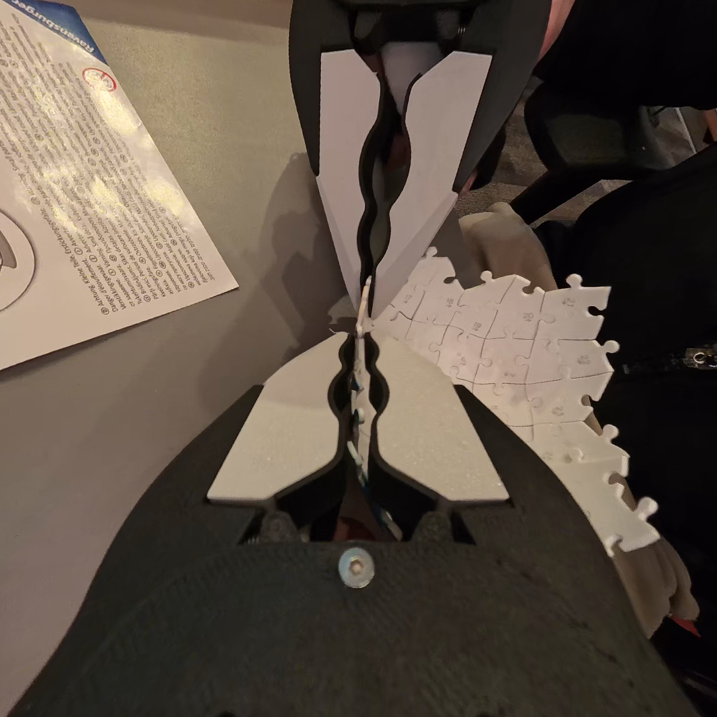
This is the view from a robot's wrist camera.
the surface at (501, 381) z distance from camera (centimeters)	16
the surface at (704, 601) depth estimate (centimeters)	32
the surface at (410, 713) depth (from camera) (centimeters)	4
3D dist the surface at (501, 381) to the surface at (460, 446) (centimeters)	10
the surface at (683, 384) distance from lens (centimeters)	21
